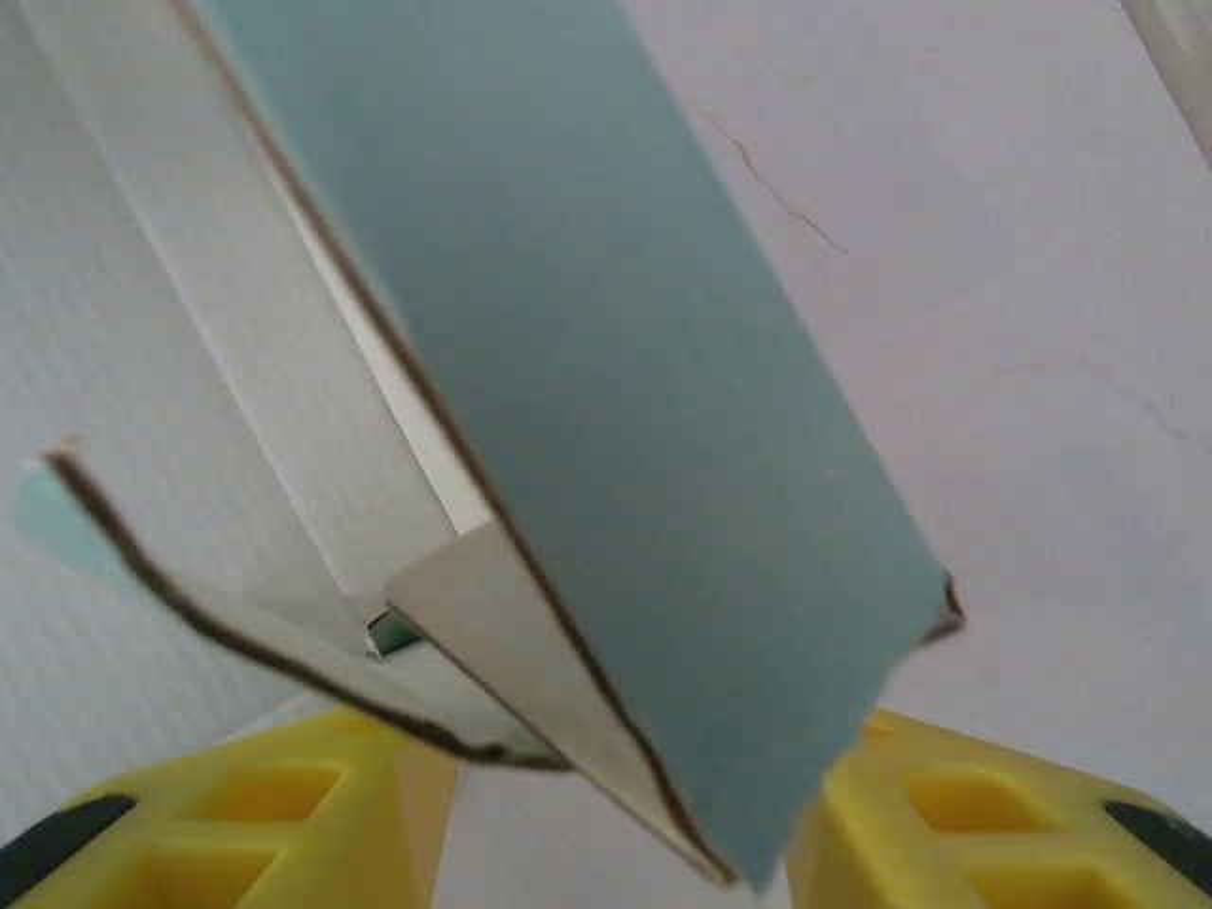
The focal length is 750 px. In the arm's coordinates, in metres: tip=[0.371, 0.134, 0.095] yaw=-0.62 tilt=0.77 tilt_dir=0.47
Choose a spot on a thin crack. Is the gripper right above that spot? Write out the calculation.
Thin crack: pixel (743, 150)
Where the gripper would land: (463, 667)
Offset right in the image ≈ 0.079 m
Offset up in the image ≈ 0.148 m
Image right, in the arm's axes = (cos(yaw), sin(yaw)) = (cos(-0.62), sin(-0.62)) = (0.814, -0.581)
Image up, in the arm's axes = (-sin(yaw), cos(yaw)) = (0.581, 0.814)
Move = offset right × image right + offset up × image up = 0.079 × (0.814, -0.581) + 0.148 × (0.581, 0.814) = (0.150, 0.075) m
New position = tip + move = (0.371, 0.134) + (0.150, 0.075) = (0.521, 0.209) m
Length of the move = √(0.150² + 0.075²) = 0.168 m
Lined up (within 0.02 m)? 0.168 ≥ 0.02, so no
